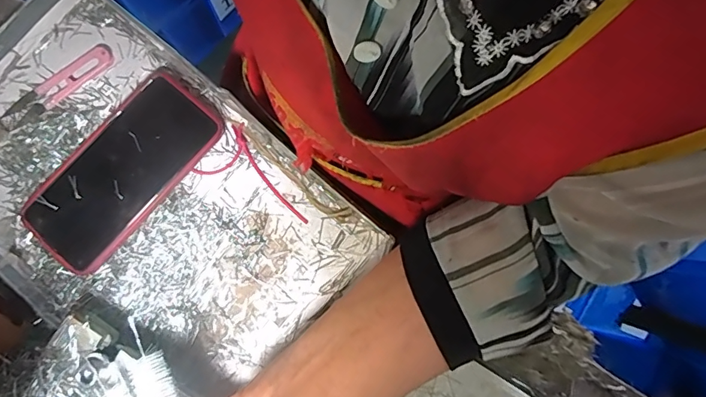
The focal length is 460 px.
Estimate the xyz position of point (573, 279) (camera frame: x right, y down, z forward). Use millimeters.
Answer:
(117, 43, 269)

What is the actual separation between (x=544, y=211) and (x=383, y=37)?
0.405ft

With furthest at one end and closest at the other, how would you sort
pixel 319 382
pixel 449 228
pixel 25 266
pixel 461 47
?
pixel 25 266, pixel 449 228, pixel 319 382, pixel 461 47

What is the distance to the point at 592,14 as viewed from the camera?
5.93 inches

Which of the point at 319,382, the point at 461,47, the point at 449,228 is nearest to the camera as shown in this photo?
the point at 461,47

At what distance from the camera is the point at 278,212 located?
0.370m

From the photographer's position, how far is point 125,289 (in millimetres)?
347

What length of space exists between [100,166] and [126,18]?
0.138 metres

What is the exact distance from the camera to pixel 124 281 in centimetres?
34.8

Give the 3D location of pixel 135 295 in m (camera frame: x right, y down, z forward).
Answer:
(-0.168, 0.074, 0.349)

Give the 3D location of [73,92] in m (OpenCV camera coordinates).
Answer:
(-0.236, -0.089, 0.364)

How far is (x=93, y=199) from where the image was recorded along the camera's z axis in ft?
1.127

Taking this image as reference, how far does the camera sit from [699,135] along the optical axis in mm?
173

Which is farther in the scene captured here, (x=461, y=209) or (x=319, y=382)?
(x=461, y=209)

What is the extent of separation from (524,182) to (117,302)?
0.974 ft

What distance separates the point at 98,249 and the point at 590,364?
1.253 ft

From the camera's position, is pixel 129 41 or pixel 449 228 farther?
pixel 129 41

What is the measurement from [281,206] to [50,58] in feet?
0.784

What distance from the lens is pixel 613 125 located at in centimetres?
17.6

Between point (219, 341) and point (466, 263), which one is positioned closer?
point (466, 263)

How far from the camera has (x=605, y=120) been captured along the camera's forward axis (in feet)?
0.579

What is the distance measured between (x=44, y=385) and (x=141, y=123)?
191 millimetres

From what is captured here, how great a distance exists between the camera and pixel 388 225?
347mm
